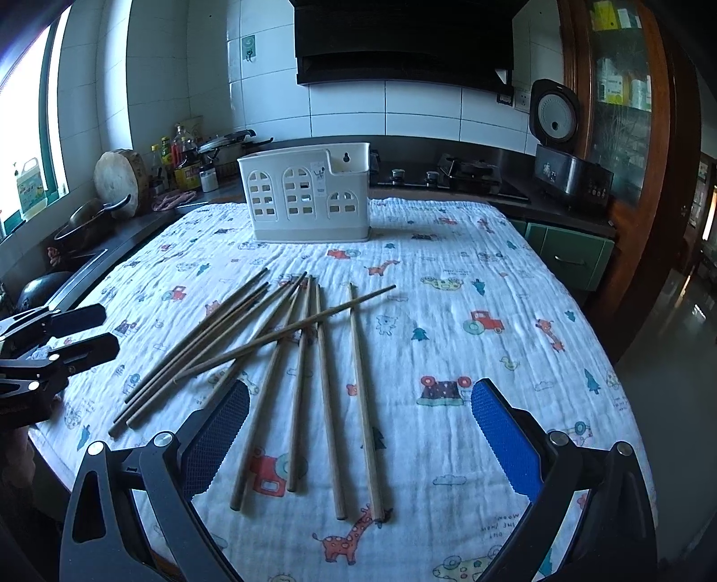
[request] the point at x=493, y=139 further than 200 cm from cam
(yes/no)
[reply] no
